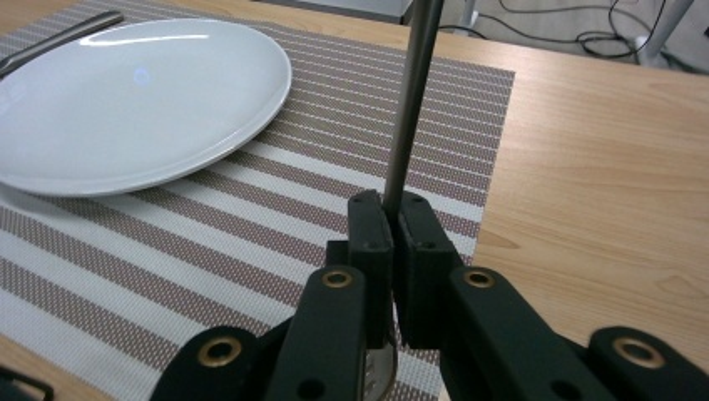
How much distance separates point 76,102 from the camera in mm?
260

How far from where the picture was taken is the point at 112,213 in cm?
19.9

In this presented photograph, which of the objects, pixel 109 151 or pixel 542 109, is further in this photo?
pixel 542 109

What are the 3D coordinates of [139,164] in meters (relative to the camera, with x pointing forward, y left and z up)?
(0.219, 0.130, 0.021)

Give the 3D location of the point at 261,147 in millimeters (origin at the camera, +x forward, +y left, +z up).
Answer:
(232, 59, 33)

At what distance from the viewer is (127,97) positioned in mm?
265

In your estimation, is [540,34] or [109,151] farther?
[540,34]

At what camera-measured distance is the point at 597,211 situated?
0.197m

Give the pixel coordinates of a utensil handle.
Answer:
(412, 101)

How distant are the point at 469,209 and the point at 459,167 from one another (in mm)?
32

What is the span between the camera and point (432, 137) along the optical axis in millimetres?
237

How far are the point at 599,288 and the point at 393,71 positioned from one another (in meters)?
0.206

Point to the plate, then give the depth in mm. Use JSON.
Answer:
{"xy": [134, 101], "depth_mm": 262}

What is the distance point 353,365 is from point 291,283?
0.409 ft

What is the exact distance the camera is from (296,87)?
0.905ft

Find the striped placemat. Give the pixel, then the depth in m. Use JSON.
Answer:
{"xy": [251, 209], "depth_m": 0.200}

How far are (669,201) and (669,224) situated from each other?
0.059 ft

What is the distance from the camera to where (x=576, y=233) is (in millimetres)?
188

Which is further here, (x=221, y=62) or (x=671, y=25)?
(x=671, y=25)

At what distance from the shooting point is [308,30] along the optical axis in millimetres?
337
